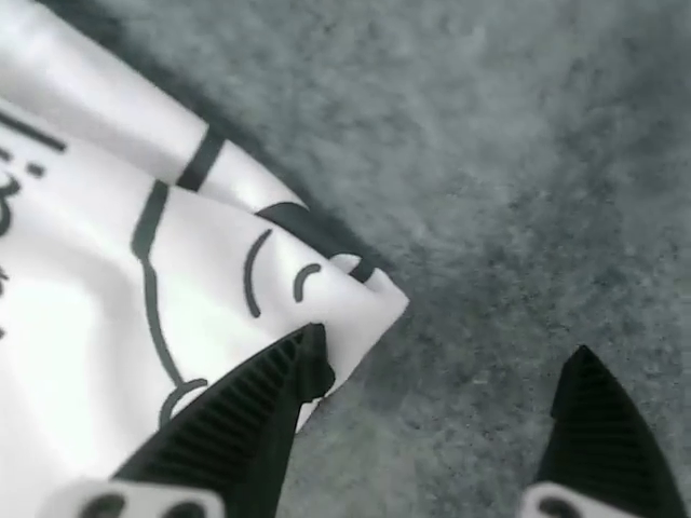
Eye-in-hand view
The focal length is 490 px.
Query: i need the depth for the spot at pixel (410, 381)
Measure in centimeters. Digits only.
Result: 14.8
Query: The spot at pixel (292, 341) closer than the spot at pixel (504, 305)? Yes or no?
Result: Yes.
Query: Estimate the distance from the camera to the spot at pixel (556, 96). Measure in centimeters. Digits only.
Result: 12.7
Query: Measure how far the spot at pixel (295, 187) and the spot at pixel (644, 259) are from each other. Measure in centimeters. Digits only.
Result: 10.3
